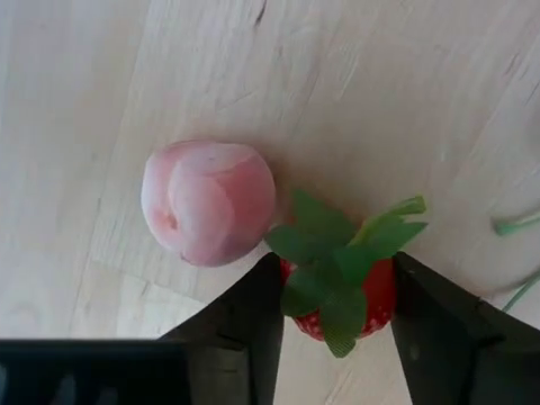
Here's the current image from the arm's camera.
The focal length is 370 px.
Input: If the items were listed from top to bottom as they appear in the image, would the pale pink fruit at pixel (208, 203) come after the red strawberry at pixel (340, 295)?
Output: no
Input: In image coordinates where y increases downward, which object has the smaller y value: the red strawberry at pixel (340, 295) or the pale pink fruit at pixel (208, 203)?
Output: the pale pink fruit
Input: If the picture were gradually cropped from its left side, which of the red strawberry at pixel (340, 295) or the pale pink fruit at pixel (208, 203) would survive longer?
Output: the red strawberry
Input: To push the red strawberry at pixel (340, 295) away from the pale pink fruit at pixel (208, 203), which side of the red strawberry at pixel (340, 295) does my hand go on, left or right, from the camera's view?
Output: left
